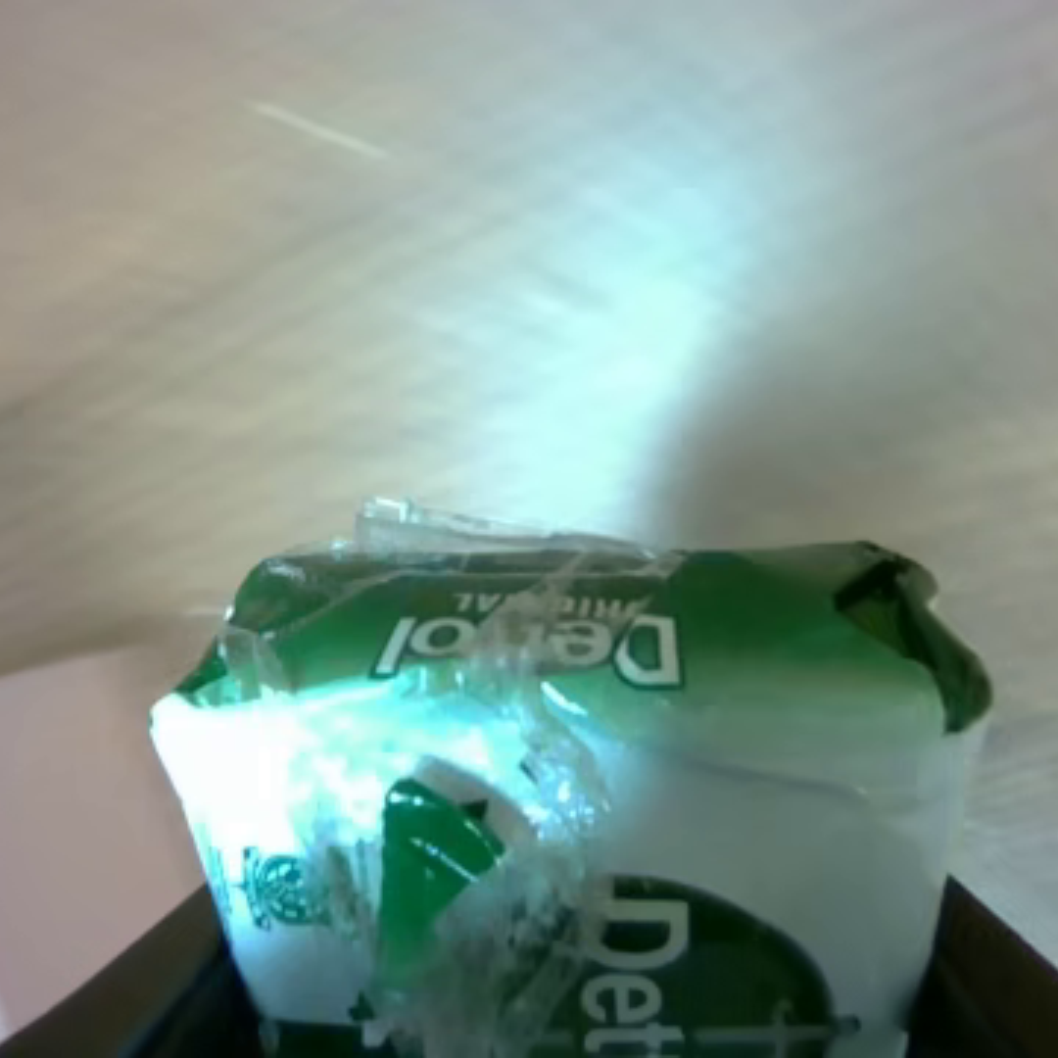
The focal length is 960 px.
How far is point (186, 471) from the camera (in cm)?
28.5
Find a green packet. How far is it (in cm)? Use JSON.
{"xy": [565, 762], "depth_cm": 5.9}
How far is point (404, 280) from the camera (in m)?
0.268
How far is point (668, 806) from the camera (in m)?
0.058
